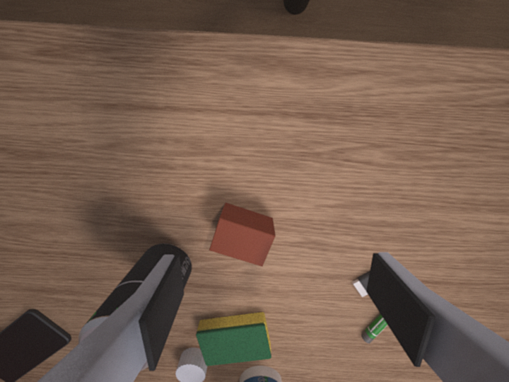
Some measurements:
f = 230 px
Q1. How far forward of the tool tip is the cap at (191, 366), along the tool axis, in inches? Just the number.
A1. 6

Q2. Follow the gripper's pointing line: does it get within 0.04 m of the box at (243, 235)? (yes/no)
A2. no

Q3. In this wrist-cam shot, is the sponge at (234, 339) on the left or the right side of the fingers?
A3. left

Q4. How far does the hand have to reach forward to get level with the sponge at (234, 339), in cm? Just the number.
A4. 15

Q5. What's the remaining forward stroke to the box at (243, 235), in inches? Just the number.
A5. 5

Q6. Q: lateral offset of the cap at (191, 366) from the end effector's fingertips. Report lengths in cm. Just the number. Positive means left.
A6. 10

